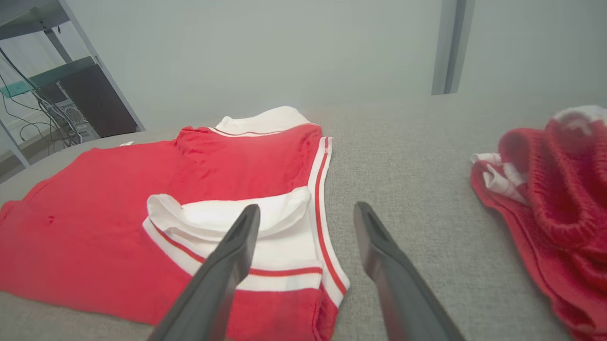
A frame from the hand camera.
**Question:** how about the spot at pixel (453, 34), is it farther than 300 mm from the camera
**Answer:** yes

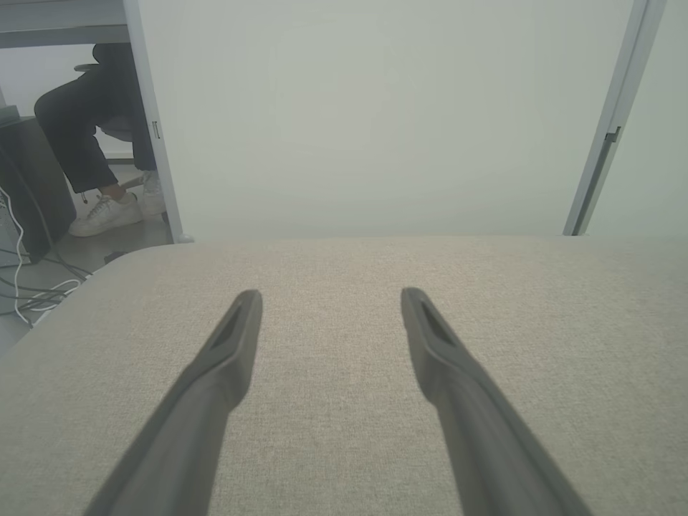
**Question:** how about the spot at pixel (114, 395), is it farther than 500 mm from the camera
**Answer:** no

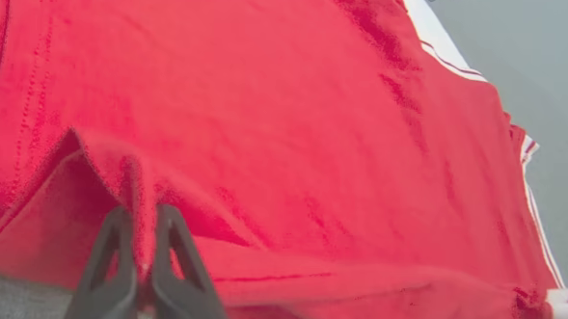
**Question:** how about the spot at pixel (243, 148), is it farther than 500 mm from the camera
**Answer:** no

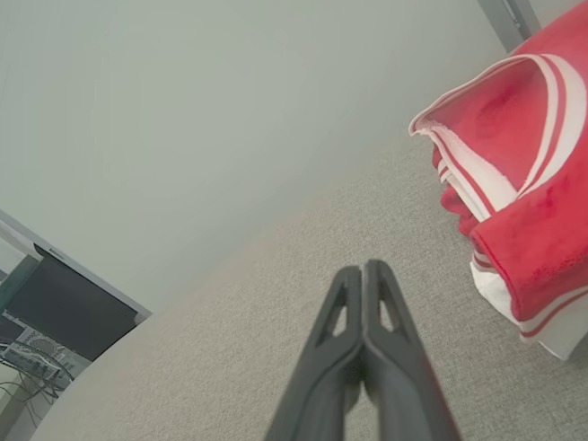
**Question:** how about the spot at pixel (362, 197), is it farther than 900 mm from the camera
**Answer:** no

